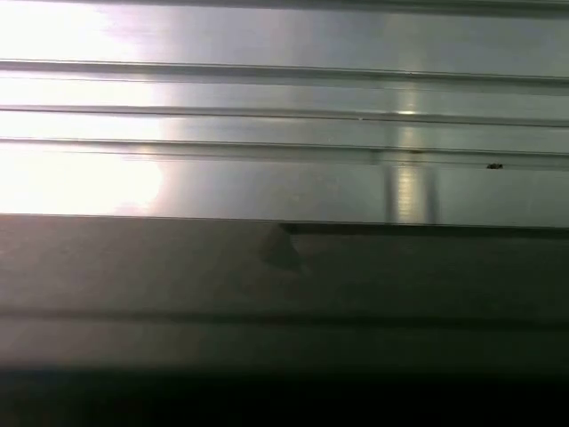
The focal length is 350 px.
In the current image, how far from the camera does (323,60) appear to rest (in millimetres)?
194

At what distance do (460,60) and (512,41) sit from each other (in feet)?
0.099

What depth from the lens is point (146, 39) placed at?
0.189 meters

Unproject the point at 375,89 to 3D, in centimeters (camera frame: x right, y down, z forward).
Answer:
(5.3, -7.2, 19.9)

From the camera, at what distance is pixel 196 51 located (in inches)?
7.52

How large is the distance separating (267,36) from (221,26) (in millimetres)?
25

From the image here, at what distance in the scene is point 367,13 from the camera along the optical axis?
0.619 ft

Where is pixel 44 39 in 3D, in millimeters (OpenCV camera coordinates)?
(-128, -96, 188)

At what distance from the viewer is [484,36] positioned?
0.635 ft

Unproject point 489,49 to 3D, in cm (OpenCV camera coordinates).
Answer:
(11.5, -9.4, 19.5)

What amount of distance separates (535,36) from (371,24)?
0.304 feet

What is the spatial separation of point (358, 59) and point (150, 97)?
0.118 m

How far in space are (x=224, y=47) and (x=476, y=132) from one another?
152 mm

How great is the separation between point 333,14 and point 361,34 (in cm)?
1.8

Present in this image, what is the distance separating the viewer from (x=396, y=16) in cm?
19.0

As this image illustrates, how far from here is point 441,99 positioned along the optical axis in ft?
0.660

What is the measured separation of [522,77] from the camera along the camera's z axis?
198 mm

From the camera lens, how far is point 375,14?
0.189m
